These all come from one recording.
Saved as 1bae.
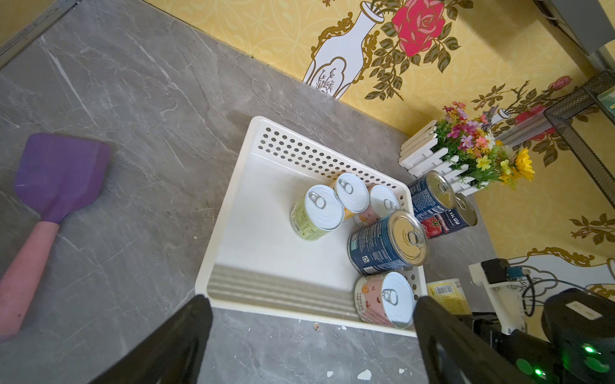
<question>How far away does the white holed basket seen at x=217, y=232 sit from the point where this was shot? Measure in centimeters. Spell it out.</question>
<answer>twenty-four centimetres</answer>
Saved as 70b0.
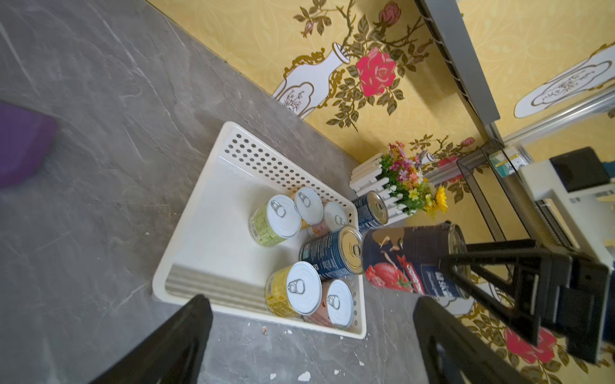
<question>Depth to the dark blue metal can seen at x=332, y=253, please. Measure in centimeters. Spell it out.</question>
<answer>thirty-eight centimetres</answer>
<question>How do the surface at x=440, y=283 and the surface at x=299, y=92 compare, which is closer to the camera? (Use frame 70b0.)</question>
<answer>the surface at x=440, y=283</answer>
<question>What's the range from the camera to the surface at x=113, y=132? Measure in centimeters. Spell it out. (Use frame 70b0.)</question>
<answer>thirty-one centimetres</answer>
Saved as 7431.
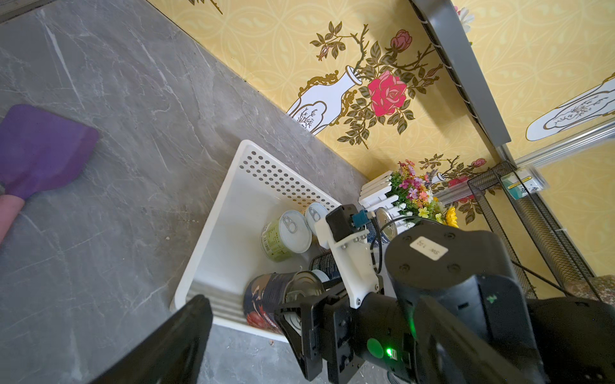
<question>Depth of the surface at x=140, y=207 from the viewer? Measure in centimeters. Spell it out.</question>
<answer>thirty centimetres</answer>
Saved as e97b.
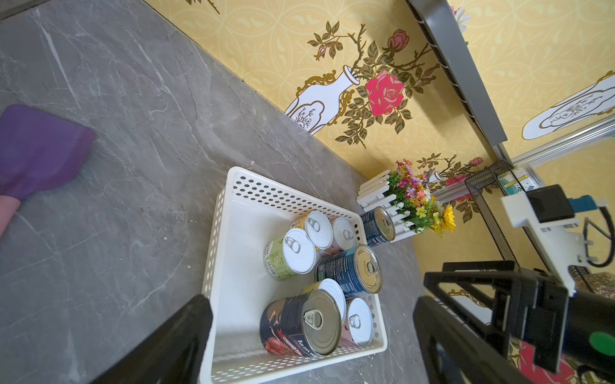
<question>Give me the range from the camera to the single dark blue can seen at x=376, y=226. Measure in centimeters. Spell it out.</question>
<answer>fifty-two centimetres</answer>
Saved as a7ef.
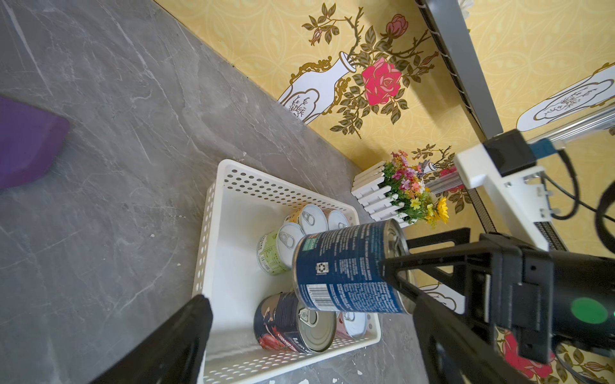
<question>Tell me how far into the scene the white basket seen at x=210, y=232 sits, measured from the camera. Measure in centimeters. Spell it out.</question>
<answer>twenty-six centimetres</answer>
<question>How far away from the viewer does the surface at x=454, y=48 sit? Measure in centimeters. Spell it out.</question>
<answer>thirty-seven centimetres</answer>
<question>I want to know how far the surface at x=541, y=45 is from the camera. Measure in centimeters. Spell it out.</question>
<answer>fifty-two centimetres</answer>
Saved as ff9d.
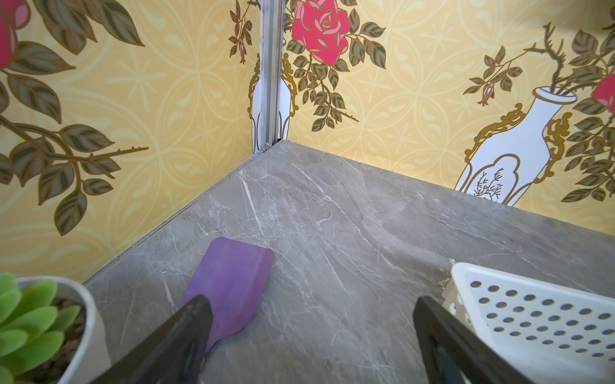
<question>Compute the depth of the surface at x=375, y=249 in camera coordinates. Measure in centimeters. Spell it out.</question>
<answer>thirty centimetres</answer>
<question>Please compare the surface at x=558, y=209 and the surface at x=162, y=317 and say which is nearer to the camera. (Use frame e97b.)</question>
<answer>the surface at x=558, y=209</answer>
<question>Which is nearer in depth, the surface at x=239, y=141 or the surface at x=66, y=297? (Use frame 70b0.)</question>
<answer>the surface at x=66, y=297</answer>
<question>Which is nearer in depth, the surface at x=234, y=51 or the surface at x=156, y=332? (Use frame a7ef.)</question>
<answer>the surface at x=156, y=332</answer>
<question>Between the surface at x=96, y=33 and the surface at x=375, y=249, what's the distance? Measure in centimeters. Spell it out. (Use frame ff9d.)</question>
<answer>thirty-eight centimetres</answer>
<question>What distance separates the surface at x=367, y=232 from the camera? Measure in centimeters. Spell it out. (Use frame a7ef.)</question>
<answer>twenty-three centimetres</answer>
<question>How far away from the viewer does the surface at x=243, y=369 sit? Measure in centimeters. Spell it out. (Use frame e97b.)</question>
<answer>twenty-seven centimetres</answer>
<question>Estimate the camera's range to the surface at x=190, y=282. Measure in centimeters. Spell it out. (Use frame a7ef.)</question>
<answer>thirty centimetres</answer>
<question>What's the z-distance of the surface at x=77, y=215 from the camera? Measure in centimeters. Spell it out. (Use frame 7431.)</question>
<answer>twenty-five centimetres</answer>
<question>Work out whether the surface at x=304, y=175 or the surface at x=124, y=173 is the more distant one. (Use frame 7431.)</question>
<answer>the surface at x=304, y=175</answer>
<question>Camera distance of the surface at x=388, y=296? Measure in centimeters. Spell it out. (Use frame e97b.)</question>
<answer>sixty-two centimetres</answer>
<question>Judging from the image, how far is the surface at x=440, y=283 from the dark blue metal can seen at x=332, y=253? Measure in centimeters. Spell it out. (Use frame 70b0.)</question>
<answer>nineteen centimetres</answer>
